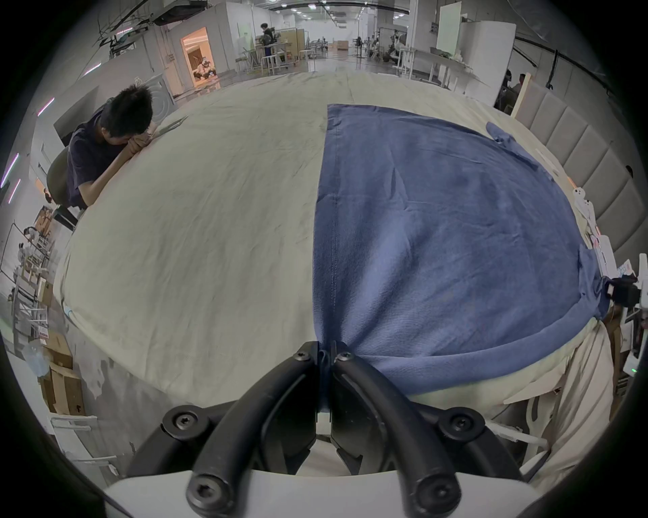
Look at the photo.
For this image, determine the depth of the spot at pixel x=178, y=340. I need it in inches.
5.1
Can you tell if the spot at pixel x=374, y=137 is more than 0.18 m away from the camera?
yes
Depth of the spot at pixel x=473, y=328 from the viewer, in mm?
128
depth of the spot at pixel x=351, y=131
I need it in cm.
26.4
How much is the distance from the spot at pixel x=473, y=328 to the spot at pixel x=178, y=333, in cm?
26.1
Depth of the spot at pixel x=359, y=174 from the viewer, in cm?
21.1
